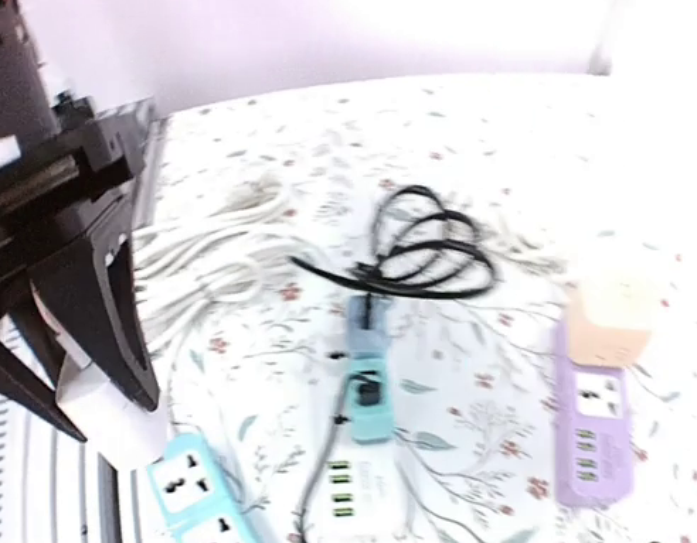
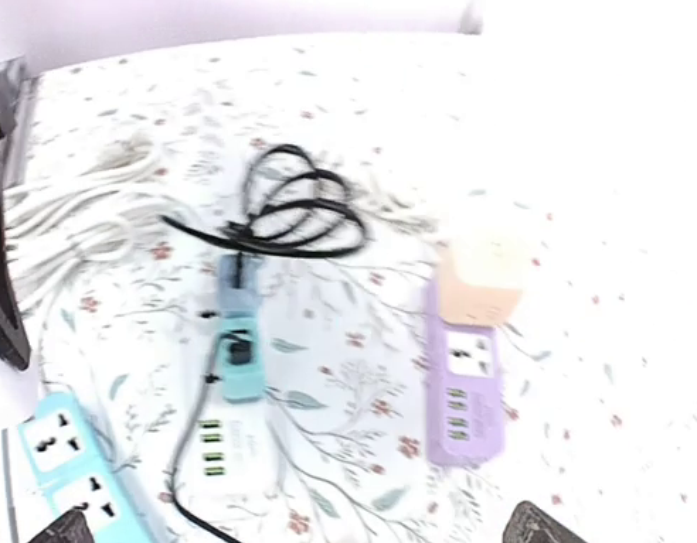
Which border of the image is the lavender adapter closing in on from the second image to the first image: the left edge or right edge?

right edge

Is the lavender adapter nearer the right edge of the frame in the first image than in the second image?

yes

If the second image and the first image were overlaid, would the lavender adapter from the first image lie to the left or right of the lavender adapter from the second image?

right

